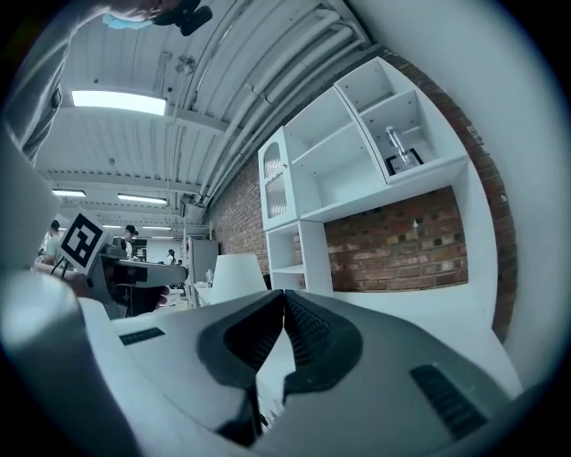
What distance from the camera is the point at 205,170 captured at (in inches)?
95.51

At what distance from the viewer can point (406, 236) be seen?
52.6cm

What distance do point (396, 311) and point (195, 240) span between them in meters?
2.862

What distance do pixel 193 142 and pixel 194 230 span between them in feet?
7.078

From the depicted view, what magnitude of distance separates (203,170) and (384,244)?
10.297ft

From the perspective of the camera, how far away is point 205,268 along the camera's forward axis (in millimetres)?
2273

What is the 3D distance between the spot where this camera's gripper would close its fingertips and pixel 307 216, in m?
0.534

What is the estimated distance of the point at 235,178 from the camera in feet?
6.982

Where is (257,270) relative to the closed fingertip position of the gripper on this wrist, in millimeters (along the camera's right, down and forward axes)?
(-91, 103, 342)

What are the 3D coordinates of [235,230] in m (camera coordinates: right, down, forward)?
(-0.777, 0.074, 2.001)

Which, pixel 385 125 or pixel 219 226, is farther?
pixel 219 226

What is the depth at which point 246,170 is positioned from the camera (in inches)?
72.28

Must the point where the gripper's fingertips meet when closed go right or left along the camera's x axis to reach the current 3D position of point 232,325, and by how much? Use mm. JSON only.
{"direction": "left", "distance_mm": 19}

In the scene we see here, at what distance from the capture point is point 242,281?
401 mm

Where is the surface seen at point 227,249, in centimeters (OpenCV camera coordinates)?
(-99.4, 40.7, 220.4)

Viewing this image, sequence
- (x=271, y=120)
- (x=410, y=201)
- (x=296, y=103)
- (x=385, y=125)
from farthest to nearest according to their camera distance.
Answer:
(x=271, y=120), (x=296, y=103), (x=410, y=201), (x=385, y=125)

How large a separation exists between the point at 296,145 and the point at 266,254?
1.030 meters

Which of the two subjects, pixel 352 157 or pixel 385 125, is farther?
pixel 352 157

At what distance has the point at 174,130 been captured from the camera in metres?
1.361

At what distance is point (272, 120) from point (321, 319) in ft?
5.890

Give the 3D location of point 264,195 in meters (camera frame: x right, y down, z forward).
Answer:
(-0.138, -0.196, 0.862)

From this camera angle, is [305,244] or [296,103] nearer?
[305,244]

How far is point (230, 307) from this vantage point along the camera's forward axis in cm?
7.2

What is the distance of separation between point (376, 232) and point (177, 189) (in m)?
3.621

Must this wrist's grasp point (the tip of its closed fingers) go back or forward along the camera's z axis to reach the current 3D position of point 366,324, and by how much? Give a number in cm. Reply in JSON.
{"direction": "back", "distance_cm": 5.4}

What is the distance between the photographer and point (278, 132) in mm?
784

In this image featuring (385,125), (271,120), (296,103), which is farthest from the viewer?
(271,120)
